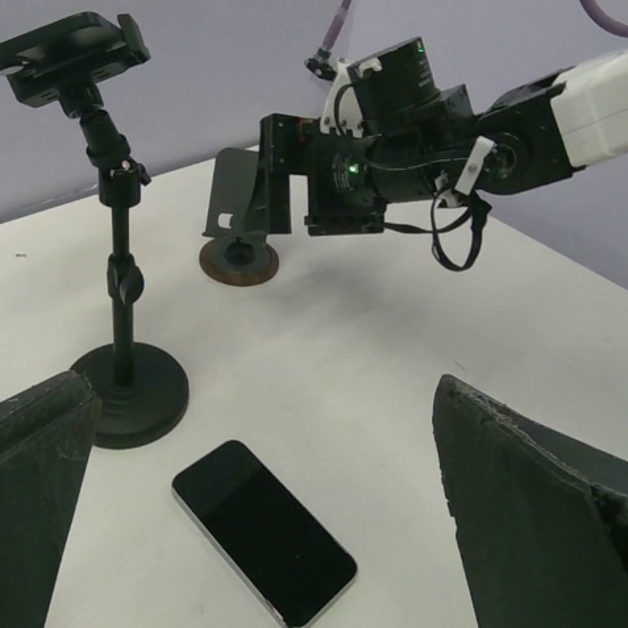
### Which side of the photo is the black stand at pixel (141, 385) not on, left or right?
right

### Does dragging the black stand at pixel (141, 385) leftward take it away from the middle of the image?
yes

